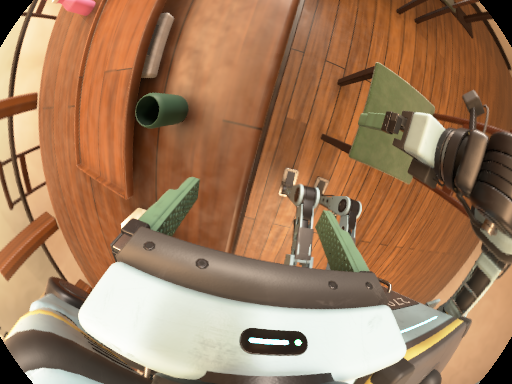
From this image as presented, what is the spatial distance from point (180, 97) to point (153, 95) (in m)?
0.081

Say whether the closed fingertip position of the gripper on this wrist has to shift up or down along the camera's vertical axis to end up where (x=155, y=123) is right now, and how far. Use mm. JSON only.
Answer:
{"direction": "up", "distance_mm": 117}

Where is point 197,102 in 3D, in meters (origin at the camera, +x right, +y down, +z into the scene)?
(-0.115, -0.175, 0.304)

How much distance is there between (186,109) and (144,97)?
9.3cm

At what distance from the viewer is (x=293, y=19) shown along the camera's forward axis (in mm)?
227

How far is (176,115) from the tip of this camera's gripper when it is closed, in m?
0.236

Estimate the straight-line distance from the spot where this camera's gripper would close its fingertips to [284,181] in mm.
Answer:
1018

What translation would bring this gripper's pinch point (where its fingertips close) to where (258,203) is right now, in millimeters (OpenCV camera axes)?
(13, 71, 1105)

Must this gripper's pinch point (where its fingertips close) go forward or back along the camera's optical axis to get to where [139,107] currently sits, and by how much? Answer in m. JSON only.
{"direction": "forward", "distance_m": 0.076}

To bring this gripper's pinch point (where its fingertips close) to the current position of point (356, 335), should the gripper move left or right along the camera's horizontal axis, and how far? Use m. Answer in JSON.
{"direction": "right", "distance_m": 0.028}

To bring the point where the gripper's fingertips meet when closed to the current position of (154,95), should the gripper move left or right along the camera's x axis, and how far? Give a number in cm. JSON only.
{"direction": "left", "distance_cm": 15.9}

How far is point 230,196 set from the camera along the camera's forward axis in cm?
38.7

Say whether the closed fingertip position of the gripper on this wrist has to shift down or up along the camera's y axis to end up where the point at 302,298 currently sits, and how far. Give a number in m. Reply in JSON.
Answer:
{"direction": "down", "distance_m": 0.025}

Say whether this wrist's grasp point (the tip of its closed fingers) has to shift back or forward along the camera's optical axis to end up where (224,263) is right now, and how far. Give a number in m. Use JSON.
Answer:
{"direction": "back", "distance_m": 0.094}

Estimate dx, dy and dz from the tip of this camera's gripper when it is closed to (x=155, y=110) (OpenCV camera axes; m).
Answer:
(-0.199, -0.168, 0.127)

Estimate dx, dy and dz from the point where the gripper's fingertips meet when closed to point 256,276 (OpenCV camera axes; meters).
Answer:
(-0.004, 0.018, -0.096)

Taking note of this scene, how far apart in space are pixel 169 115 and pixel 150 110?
6.2 centimetres

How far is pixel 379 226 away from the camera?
1.303m

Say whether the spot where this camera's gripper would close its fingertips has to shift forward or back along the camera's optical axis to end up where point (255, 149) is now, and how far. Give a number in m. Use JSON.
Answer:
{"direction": "forward", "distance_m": 0.196}

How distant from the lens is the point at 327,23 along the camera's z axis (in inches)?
27.30
